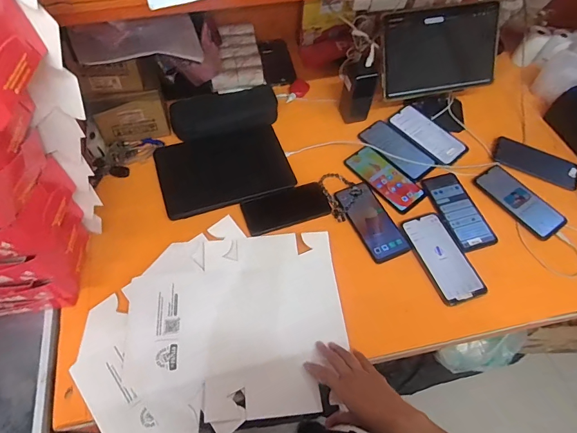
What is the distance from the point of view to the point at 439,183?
0.749 meters

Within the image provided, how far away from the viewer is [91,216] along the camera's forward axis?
553 mm

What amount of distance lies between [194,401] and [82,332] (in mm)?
218

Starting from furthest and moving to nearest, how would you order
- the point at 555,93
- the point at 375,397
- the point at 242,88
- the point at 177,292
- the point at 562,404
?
the point at 562,404
the point at 555,93
the point at 242,88
the point at 177,292
the point at 375,397

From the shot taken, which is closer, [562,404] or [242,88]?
[242,88]

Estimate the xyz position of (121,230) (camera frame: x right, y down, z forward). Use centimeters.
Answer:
(-34.4, 3.0, 74.0)

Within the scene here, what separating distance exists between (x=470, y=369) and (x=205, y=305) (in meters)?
0.887

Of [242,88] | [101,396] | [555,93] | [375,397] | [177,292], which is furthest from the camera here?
[555,93]

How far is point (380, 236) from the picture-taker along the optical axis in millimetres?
690

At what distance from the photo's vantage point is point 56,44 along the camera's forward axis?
1.096ft

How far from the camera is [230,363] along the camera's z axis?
0.561 metres

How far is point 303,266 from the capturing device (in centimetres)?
64.5

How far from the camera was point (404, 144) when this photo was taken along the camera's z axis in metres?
0.817

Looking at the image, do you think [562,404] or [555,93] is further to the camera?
[562,404]

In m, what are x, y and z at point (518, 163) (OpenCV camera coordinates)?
(0.489, -0.112, 0.809)

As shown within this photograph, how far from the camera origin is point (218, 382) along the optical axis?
1.791ft

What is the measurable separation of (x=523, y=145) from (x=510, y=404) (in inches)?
43.39

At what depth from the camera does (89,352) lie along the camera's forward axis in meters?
0.549

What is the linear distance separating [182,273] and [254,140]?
317mm

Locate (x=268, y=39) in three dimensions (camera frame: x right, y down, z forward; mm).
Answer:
(-52, -459, 950)

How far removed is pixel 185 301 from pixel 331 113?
1.667 ft

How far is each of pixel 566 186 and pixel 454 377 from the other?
0.640 metres

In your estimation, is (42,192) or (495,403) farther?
(495,403)
